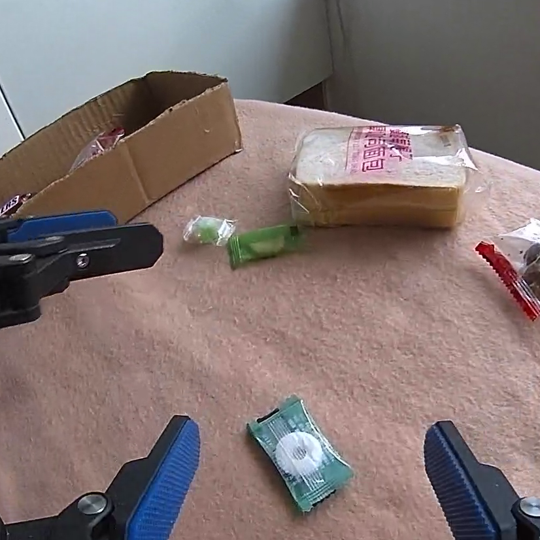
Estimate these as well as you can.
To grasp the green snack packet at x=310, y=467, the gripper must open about 23 mm.
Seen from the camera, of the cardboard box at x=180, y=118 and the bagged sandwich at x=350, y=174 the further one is the cardboard box.
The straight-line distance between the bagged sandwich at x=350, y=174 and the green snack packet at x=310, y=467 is 151 mm.
